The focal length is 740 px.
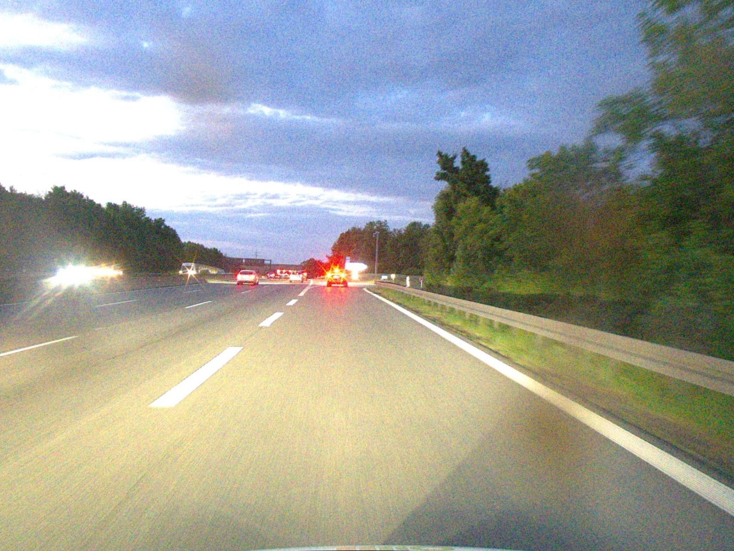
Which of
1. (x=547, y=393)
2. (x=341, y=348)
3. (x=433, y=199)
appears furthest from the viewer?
(x=433, y=199)

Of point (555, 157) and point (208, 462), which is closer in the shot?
point (208, 462)

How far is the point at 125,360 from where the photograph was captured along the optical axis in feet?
40.6

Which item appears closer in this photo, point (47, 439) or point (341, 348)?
point (47, 439)

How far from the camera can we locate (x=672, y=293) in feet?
58.3

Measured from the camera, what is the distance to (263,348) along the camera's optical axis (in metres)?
14.4

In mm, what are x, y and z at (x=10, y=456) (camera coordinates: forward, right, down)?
(6045, -2928, 1414)

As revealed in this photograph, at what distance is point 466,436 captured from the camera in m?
6.85

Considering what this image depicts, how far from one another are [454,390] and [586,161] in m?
23.7

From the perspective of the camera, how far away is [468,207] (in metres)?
39.1

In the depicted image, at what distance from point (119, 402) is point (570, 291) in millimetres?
18658

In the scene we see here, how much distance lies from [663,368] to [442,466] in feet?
12.3

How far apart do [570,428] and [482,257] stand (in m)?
31.8

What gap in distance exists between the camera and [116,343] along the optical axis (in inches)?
596

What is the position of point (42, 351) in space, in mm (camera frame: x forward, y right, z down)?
(13457, -5924, 1316)

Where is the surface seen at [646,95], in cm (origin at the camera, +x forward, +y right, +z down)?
(1722, 646, -397)

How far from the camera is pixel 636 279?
60.6 ft

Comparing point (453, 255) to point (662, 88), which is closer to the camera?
point (662, 88)

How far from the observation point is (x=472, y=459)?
6037 mm

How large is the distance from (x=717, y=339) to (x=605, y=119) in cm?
693

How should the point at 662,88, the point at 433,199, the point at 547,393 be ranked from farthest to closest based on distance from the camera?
the point at 433,199 > the point at 662,88 > the point at 547,393

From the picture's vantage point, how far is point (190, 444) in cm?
640

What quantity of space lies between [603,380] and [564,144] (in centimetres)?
2416
